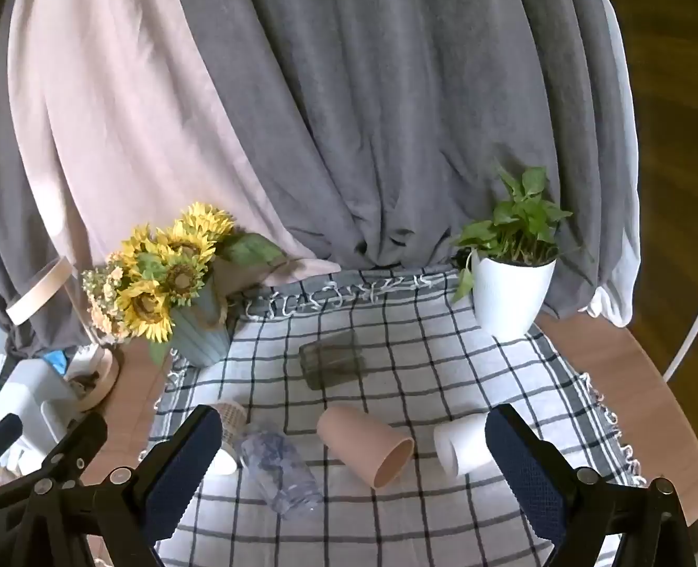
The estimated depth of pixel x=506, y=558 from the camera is 0.22 m.
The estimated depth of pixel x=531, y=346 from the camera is 0.48 m.
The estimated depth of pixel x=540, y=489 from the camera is 0.06 m.
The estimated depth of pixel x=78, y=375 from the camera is 0.51 m.
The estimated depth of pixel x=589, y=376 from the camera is 0.40 m.
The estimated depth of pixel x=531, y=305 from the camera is 0.45 m.
